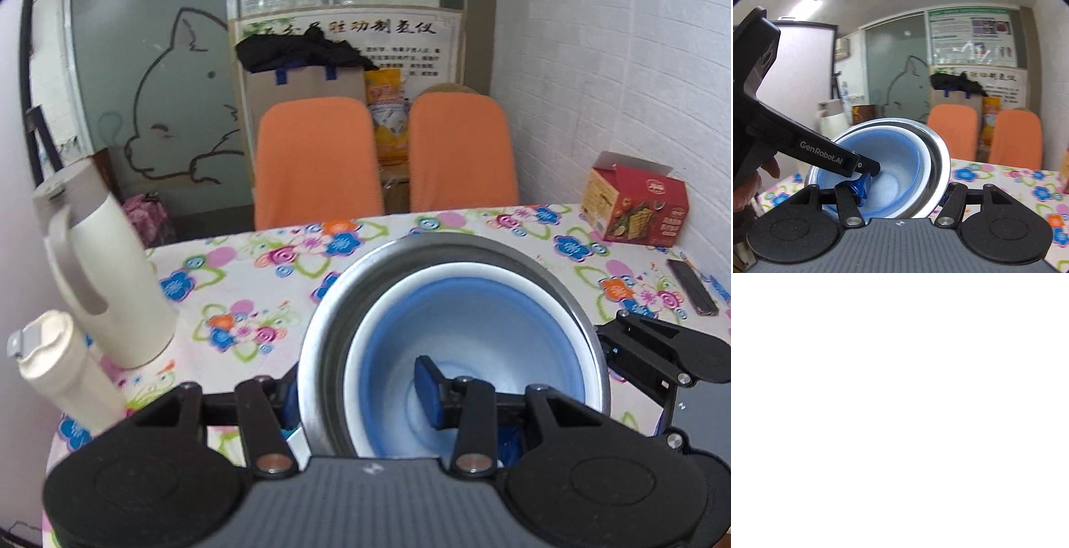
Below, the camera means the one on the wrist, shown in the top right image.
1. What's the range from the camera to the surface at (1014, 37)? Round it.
I'd say 0.86 meters.
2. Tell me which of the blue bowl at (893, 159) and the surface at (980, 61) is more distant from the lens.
The surface at (980, 61) is further away.
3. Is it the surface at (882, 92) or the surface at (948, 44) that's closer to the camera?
The surface at (948, 44) is nearer.
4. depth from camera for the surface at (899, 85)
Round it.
Somewhere near 1.65 meters.
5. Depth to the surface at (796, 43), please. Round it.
The camera is 0.49 meters from the surface at (796, 43).
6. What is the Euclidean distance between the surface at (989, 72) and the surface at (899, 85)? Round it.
They're about 0.95 meters apart.
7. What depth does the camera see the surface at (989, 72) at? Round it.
Its depth is about 1.12 meters.
